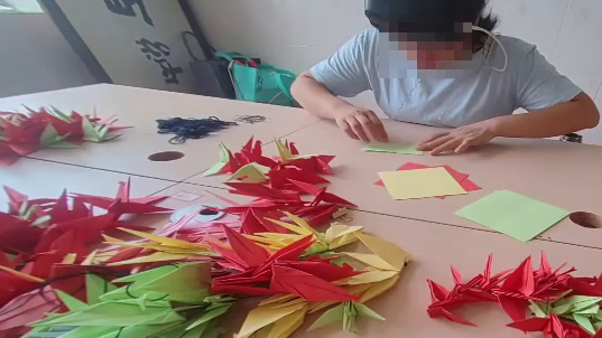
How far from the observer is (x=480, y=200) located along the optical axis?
1.616ft

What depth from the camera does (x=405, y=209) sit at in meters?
0.50

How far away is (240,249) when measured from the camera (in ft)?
1.15

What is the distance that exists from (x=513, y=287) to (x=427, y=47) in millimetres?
590

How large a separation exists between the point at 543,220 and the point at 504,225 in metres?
0.06

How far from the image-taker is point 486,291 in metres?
0.28

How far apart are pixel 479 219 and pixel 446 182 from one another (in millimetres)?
143

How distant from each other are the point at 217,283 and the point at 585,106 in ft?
2.59

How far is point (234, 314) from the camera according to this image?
339 mm

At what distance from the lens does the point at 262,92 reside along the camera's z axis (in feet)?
7.06

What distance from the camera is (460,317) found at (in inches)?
10.62

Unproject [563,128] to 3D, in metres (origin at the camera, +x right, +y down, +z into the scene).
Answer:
(0.529, -0.138, 0.661)

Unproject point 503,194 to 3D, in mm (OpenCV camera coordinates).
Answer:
(302, 37, 499)

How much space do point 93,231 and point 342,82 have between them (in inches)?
26.13

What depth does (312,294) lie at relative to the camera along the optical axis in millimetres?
304

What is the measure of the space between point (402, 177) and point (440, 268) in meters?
0.29

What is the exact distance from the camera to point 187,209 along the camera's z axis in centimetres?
57.3

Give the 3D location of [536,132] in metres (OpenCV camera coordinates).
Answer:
(0.466, -0.124, 0.669)
